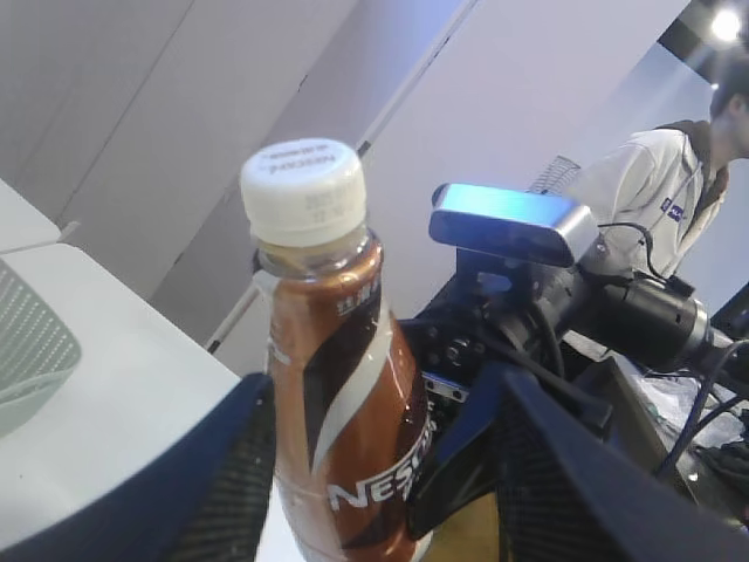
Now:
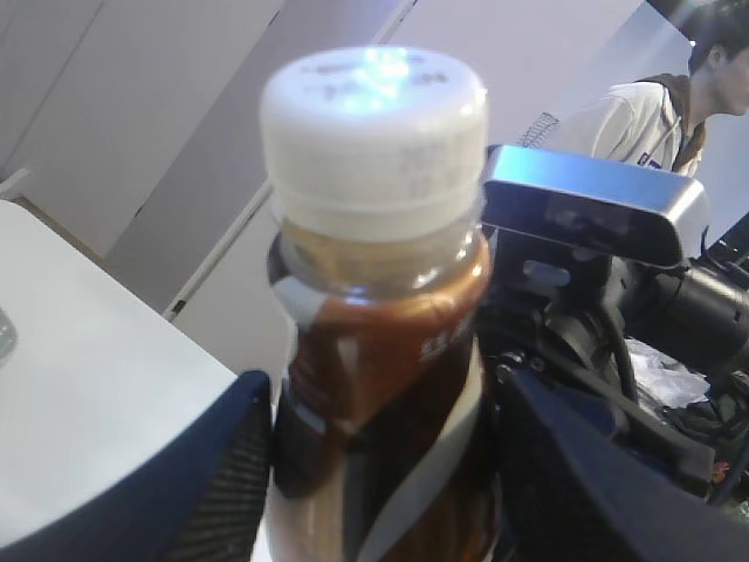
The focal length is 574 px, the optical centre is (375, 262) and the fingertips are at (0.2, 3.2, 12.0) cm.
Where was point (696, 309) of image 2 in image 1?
[642, 313]
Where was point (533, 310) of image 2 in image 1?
[474, 307]
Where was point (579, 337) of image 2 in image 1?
[515, 328]
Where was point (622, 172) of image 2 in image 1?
[526, 199]
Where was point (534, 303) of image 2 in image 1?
[476, 302]
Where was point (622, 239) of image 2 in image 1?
[530, 249]
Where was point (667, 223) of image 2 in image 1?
[557, 234]
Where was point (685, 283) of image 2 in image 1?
[630, 292]
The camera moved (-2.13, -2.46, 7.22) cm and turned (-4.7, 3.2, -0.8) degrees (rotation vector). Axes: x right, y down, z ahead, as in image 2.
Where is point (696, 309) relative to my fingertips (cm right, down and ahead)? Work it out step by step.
In image 1: (642, 313)
Lens distortion: small
With the camera's turn undone = (642, 313) rotated by (4.7, -3.2, 0.8) degrees = (603, 269)
Disparity in x = 603 - 696 = -93 px
Pixels from centre = 603 - 375 = 228 px
Depth = (focal length · move right - pixels from centre · move ahead) / disparity = (574 · (-2.13) - 228 · 7.22) / (-93) = (-1222.62 - 1646.16) / (-93) = -2868.78 / (-93) = 30.8 cm
Right of the camera ≈ 17.0 cm
Down from the camera ≈ 2.5 cm
From the fingertips = (right, down, depth) - fingertips = (17.0, 2.5, 30.8) - (0.2, 3.2, 12.0) = (16.8, -0.7, 18.8) cm
Would closing now pinch that exact spot? no
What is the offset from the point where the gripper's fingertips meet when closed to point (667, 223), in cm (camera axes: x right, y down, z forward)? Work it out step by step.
In image 1: (557, 234)
Lens distortion: small
With the camera's turn undone = (557, 234) rotated by (4.7, -3.2, 0.8) degrees = (524, 190)
Disparity in x = 524 - 667 = -143 px
Pixels from centre = 524 - 375 = 149 px
Depth = (focal length · move right - pixels from centre · move ahead) / disparity = (574 · (-2.13) - 149 · 7.22) / (-143) = (-1222.62 - 1075.78) / (-143) = -2298.4 / (-143) = 16.1 cm
Right of the camera = (x - centre x) · depth / focal length = (667 - 375) · 16.1 / 574 = 8.2 cm
Down from the camera = (y - centre y) · depth / focal length = (223 - 262) · 16.1 / 574 = -1.1 cm
From the fingertips = (right, down, depth) - fingertips = (8.2, -1.1, 16.1) - (0.2, 3.2, 12.0) = (8.0, -4.3, 4.1) cm
Would closing now pinch that exact spot? no
